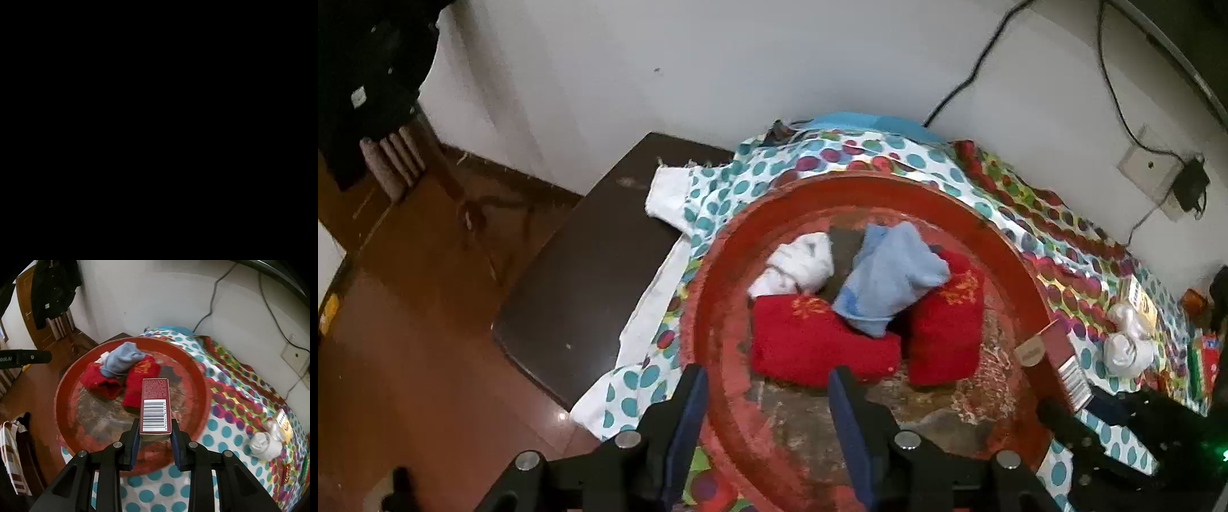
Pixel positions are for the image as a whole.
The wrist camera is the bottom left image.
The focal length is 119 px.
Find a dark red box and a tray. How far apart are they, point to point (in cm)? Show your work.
Dark red box: at (156, 403), depth ≈ 11.4 cm
Tray: at (64, 399), depth ≈ 21.4 cm
Difference across the image ≈ 20.9 cm
Depth difference = 21.4 - 11.4 = 10.0 cm
Straight-line distance = sqrt(difference across the image^2 + depth difference^2) = sqrt(20.9^2 + 10.0^2) = 23.2 cm
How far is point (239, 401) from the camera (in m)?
0.232
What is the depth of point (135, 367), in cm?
20.3
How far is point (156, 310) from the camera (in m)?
0.422
